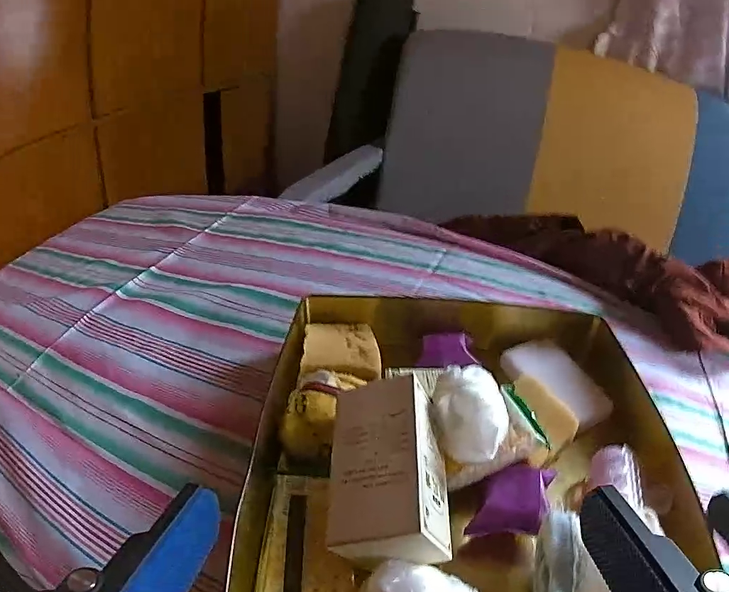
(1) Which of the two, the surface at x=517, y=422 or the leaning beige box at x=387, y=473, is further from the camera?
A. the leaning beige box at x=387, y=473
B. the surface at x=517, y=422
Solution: B
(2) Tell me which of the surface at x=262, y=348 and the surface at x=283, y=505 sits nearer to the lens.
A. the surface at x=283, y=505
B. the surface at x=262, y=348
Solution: A
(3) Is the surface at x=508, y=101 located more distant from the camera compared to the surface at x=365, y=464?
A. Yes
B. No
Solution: A
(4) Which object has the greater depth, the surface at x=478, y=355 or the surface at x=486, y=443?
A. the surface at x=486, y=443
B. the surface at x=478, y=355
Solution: B
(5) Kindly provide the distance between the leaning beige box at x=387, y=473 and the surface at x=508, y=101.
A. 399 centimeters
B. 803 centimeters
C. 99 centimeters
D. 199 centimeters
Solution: C
